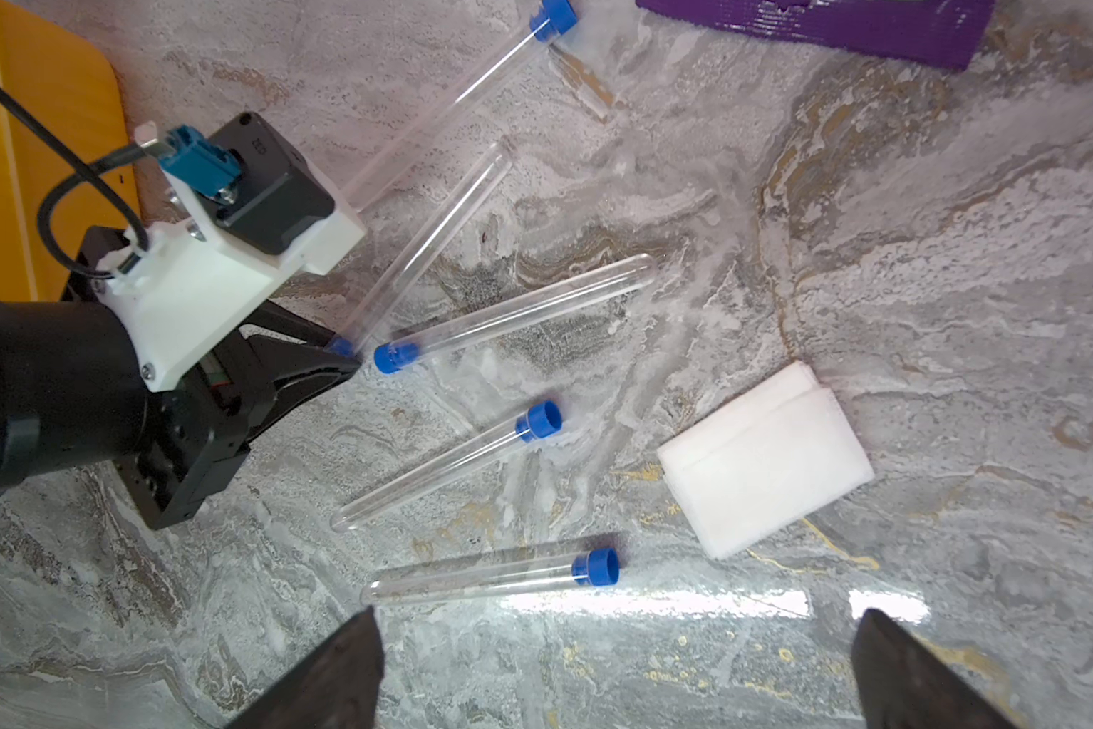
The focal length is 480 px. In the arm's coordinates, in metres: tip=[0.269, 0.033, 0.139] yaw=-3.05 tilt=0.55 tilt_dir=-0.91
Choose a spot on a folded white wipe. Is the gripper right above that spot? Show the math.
Folded white wipe: at (761, 464)
Going straight down, the gripper lands at: (700, 486)
Gap right in the picture ≈ 0.026 m
Gap up in the picture ≈ 0.011 m
Picture right, in the arm's axes = (cos(yaw), sin(yaw)) = (cos(-3.05), sin(-3.05)) = (-0.996, -0.091)
Picture up, in the arm's axes = (-sin(yaw), cos(yaw)) = (0.091, -0.996)
Move = gap right × picture right + gap up × picture up = 0.026 × (-0.996, -0.091) + 0.011 × (0.091, -0.996) = (-0.025, -0.013) m
New position = tip + move = (0.269, 0.033) + (-0.025, -0.013) = (0.244, 0.020) m
Distance to move = √((-0.025)² + (-0.013)²) = 0.028 m
Lined up (within 0.02 m)? 0.028 ≥ 0.02, so no
